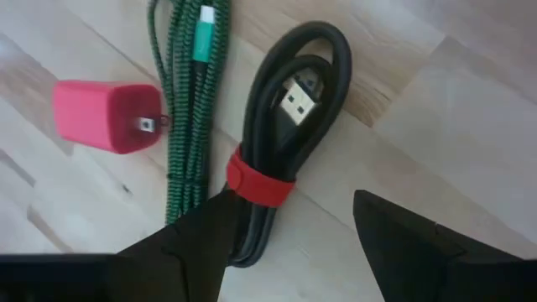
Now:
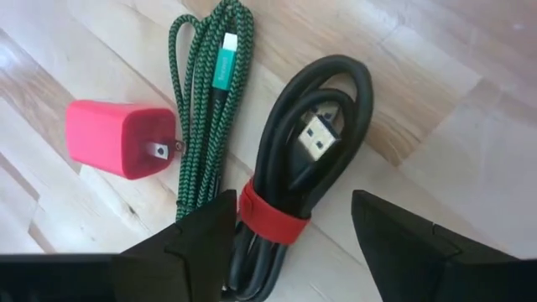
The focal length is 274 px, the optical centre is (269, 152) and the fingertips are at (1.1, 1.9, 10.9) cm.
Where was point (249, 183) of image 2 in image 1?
[236, 152]
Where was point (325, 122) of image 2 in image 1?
[304, 87]
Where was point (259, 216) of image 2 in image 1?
[248, 184]
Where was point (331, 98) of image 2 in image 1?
[311, 64]
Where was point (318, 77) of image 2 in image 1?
[297, 43]
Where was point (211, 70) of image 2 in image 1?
[190, 44]
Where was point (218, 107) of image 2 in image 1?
[200, 80]
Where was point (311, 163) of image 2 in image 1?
[294, 128]
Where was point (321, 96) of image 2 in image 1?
[302, 62]
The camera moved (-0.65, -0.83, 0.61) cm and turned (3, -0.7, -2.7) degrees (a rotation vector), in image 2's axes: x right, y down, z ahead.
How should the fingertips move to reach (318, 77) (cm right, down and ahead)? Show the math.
Match in image 1: (297, 43)
Lens distortion: small
Without the rotation = (297, 43) rotated by (-3, 0.7, 2.7) degrees = (305, 61)
Shift in y = 61 − 77 = -16 px
Pixels from centre = 61 − 152 = -91 px
Depth = (focal length × move down − pixels from centre × move ahead) / shift = (274 × (-0.83) − (-91) × 0.61) / (-16) = (-227.42 − (-55.51)) / (-16) = -171.91 / (-16) = 10.7 cm
Right of the camera = (x − centre x) × depth / focal length = (318 − 269) × 10.7 / 274 = 1.9 cm
Down from the camera = (y − centre y) × depth / focal length = (77 − 152) × 10.7 / 274 = -2.9 cm
Offset = (right, down, depth) − fingertips = (1.9, -2.9, 10.7) − (1.1, 1.9, 10.9) = (0.8, -4.8, -0.2) cm
Between the fingers? no
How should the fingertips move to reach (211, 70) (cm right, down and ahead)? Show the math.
Match in image 1: (190, 44)
Lens distortion: small
Without the rotation = (190, 44) rotated by (-3, 0.7, 2.7) degrees = (200, 57)
Shift in y = 57 − 70 = -13 px
Pixels from centre = 57 − 152 = -95 px
Depth = (focal length × move down − pixels from centre × move ahead) / shift = (274 × (-0.83) − (-95) × 0.61) / (-13) = (-227.42 − (-57.95)) / (-13) = -169.47 / (-13) = 13.0 cm
Right of the camera = (x − centre x) × depth / focal length = (211 − 269) × 13.0 / 274 = -2.8 cm
Down from the camera = (y − centre y) × depth / focal length = (70 − 152) × 13.0 / 274 = -3.9 cm
Offset = (right, down, depth) − fingertips = (-2.8, -3.9, 13.0) − (1.1, 1.9, 10.9) = (-3.9, -5.8, 2.1) cm
Between the fingers? no
